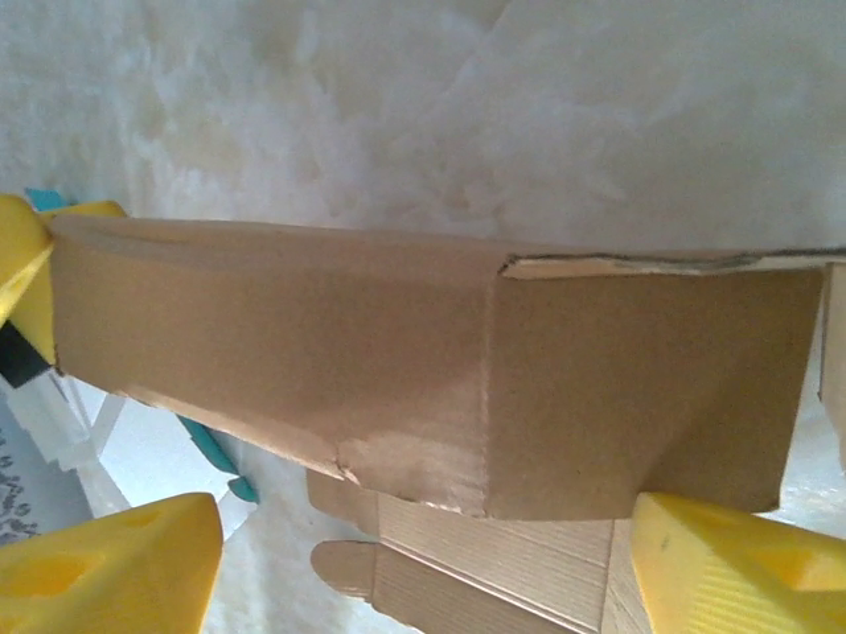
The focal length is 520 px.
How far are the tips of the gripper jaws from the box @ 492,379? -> ~1 inch
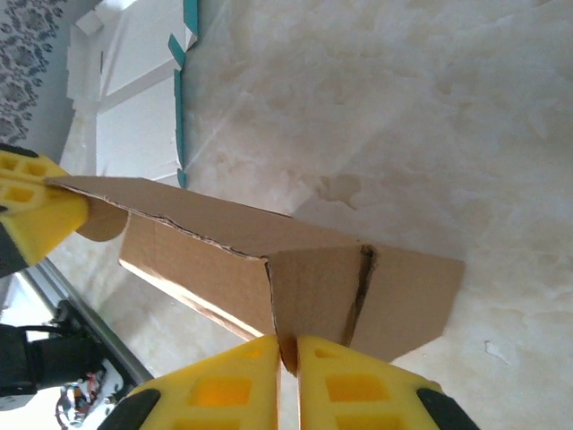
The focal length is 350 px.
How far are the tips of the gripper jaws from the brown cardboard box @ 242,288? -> ~2 inches
